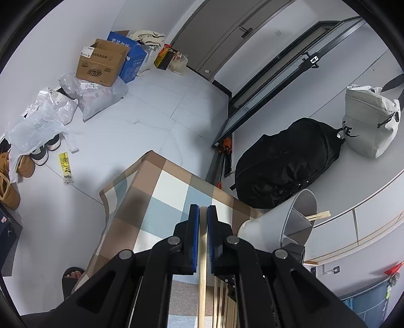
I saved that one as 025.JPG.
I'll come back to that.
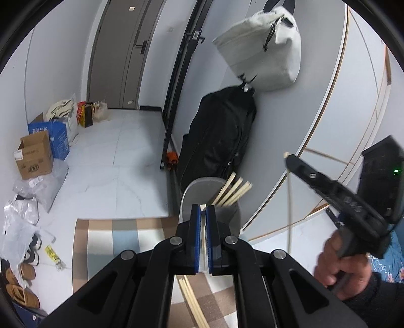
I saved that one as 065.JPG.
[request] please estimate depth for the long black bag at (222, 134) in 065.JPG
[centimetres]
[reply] 42.5 centimetres
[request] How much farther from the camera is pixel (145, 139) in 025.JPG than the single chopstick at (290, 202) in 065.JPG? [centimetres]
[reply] 24.7 centimetres
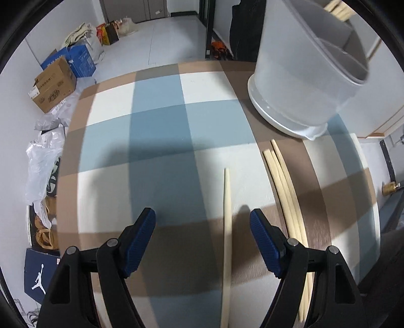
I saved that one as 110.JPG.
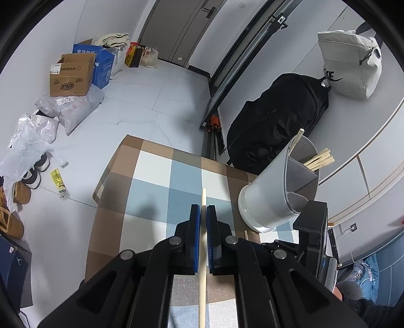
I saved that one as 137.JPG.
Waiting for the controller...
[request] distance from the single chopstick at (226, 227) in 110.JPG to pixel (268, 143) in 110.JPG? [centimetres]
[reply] 9.4 centimetres
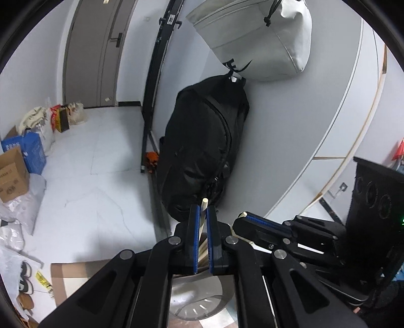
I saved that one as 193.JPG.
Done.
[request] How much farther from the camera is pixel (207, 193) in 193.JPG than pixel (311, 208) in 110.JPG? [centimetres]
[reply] 29.1 centimetres
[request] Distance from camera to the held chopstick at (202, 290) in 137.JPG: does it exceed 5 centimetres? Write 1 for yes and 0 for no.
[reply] 1
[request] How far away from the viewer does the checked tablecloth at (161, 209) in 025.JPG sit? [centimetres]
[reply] 24.5 centimetres
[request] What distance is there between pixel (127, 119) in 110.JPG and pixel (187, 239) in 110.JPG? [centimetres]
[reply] 13.7 centimetres
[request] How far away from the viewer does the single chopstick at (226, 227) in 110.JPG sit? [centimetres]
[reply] 12.0 centimetres
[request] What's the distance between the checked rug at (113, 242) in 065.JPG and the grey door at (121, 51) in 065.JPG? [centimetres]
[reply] 223.7 centimetres
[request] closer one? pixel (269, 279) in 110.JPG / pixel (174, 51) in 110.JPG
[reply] pixel (269, 279) in 110.JPG
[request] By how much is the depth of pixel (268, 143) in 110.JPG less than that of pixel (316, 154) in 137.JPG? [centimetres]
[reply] 8.6 centimetres
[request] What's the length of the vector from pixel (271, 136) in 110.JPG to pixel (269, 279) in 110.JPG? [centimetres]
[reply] 14.3 centimetres
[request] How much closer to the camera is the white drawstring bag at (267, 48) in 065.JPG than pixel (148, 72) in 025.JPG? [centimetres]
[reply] 92.3 centimetres
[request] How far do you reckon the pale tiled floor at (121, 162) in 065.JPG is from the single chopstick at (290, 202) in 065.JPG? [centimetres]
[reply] 112.1 centimetres
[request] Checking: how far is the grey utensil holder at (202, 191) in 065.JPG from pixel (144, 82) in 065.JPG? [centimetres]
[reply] 214.8 centimetres
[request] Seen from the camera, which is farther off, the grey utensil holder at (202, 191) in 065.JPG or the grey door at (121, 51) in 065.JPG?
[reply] the grey door
